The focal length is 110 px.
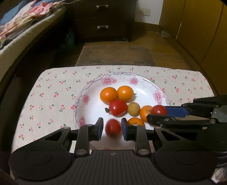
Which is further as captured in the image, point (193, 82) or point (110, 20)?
point (110, 20)

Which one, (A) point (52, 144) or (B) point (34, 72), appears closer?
(A) point (52, 144)

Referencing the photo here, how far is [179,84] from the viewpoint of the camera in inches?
10.51

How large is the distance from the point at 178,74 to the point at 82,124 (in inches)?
12.03

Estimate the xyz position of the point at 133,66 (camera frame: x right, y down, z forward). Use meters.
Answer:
(0.057, -0.085, 0.296)

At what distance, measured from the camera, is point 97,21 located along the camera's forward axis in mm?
731

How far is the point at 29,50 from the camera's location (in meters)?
0.28

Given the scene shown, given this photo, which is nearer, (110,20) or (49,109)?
(49,109)

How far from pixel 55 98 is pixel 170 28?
1.25 meters

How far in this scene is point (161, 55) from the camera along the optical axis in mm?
827

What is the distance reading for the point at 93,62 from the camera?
13.18 inches

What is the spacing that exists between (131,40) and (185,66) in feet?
1.87

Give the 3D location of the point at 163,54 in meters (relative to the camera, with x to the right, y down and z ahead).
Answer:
(0.454, -0.381, 0.842)

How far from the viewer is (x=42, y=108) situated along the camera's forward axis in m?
0.21

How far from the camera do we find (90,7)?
61.5cm

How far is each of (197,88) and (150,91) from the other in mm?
188

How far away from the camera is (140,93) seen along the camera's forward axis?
0.24 meters
